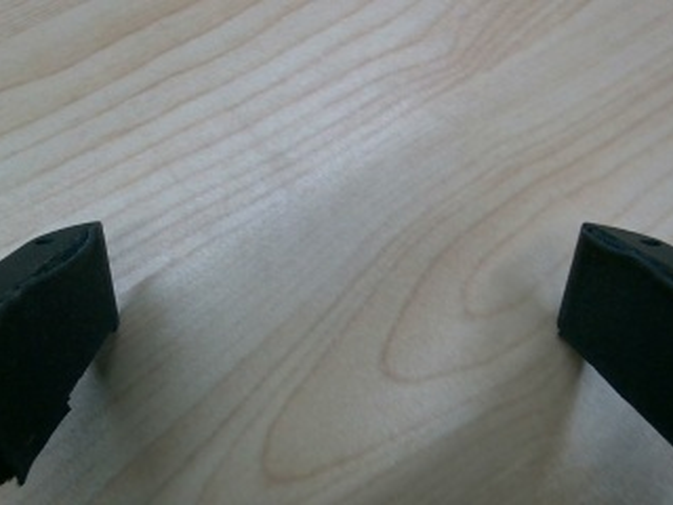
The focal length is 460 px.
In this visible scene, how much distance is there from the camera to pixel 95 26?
0.12 meters

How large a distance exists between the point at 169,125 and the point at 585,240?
0.10m

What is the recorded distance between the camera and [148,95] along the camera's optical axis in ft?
0.38

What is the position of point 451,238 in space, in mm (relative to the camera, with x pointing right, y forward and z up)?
(26, 108, 3)

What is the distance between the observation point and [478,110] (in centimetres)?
12.2

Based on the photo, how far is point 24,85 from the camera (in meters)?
0.12

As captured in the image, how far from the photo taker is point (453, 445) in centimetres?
9.1

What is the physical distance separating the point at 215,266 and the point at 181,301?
11 millimetres

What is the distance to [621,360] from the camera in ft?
0.25

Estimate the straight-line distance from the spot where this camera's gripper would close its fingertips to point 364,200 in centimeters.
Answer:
1.2

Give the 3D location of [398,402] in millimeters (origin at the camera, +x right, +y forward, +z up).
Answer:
(12, 93, -30)

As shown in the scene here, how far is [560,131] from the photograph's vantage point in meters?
0.12

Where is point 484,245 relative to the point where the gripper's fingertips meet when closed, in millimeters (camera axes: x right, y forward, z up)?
(37, 0, -3)

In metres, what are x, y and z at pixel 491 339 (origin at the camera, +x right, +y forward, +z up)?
(0.033, 0.100, -0.019)

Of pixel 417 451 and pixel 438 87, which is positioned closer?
pixel 417 451

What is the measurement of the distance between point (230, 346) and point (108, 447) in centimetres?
3.0

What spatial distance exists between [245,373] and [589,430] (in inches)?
2.76

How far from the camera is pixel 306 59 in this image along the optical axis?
125mm

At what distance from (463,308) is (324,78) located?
0.229 ft

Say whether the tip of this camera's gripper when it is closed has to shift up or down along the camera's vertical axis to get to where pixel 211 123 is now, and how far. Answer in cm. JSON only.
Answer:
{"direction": "up", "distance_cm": 2.9}

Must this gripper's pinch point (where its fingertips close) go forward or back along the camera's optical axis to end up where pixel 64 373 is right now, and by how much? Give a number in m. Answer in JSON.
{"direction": "back", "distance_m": 0.041}

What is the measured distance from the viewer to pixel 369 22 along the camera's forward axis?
13.2 cm

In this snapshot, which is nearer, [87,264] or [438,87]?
[87,264]

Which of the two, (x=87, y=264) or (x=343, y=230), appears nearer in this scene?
(x=87, y=264)

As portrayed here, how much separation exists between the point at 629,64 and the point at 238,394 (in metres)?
0.14
